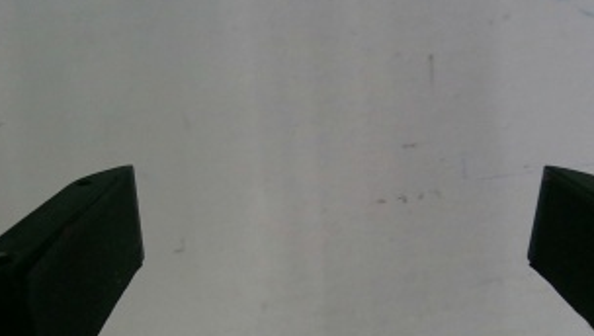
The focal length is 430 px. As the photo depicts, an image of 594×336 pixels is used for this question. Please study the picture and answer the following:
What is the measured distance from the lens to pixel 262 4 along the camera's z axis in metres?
0.205

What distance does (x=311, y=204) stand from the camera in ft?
0.719

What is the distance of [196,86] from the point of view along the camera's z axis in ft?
0.686

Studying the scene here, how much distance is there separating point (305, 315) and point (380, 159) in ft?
0.300

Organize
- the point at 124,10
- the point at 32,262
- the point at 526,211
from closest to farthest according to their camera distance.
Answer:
the point at 32,262 → the point at 124,10 → the point at 526,211

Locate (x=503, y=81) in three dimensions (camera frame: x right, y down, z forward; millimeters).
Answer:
(104, -44, 213)

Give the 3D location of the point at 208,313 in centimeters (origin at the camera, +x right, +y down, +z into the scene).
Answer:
(-4.7, 7.7, 22.5)

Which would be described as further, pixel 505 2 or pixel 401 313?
pixel 401 313

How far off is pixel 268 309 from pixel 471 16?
0.182 metres

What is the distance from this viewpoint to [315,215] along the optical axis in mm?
220

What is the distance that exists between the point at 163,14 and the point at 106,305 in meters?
0.162

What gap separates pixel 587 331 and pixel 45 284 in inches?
10.64

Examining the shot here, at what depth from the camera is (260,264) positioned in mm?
223

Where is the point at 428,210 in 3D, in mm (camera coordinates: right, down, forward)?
(69, 22, 221)

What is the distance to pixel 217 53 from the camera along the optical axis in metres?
0.207

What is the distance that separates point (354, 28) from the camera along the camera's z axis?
8.16 inches

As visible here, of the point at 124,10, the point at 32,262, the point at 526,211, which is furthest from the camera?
the point at 526,211

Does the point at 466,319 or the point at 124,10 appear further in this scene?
the point at 466,319

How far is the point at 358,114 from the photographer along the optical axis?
213mm

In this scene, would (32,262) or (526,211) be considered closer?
(32,262)

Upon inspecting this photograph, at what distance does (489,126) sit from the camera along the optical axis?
0.709 ft

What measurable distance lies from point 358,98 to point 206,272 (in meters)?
0.119

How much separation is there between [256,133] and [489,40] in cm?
12.5
